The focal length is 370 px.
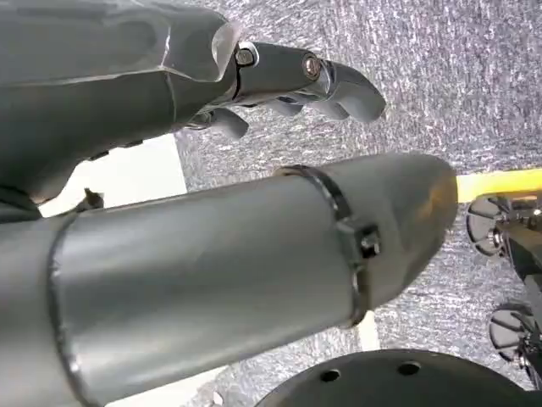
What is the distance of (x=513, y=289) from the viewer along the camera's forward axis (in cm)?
50.1

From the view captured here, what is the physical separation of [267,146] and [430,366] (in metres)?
0.648

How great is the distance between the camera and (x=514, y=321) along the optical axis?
49.6 centimetres

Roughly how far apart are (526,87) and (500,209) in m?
0.155

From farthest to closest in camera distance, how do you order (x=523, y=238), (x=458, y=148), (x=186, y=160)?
1. (x=186, y=160)
2. (x=458, y=148)
3. (x=523, y=238)

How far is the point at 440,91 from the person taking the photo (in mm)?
510

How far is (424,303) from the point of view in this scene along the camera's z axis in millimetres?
595

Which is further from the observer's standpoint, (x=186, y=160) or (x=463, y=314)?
(x=186, y=160)

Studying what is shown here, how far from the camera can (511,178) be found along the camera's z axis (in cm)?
46.9

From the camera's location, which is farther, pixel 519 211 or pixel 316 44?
pixel 316 44

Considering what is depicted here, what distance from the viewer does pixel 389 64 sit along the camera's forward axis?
55.2 cm

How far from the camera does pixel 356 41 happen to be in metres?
0.583

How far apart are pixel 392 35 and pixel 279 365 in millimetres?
755

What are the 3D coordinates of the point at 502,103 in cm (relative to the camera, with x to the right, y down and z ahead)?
(29.8, -12.9, 45.9)

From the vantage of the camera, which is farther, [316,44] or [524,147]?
[316,44]

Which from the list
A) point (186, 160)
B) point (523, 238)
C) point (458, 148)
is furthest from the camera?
point (186, 160)

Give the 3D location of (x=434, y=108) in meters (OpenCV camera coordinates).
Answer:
(0.236, -0.137, 0.520)

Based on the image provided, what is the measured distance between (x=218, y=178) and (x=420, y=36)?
52.9 centimetres

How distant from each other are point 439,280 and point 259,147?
1.390 feet

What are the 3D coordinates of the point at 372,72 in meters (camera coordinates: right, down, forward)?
(0.160, -0.207, 0.575)

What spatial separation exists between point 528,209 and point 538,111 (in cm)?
12.1

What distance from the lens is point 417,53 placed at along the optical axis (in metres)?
0.521

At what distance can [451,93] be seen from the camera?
49.9 centimetres
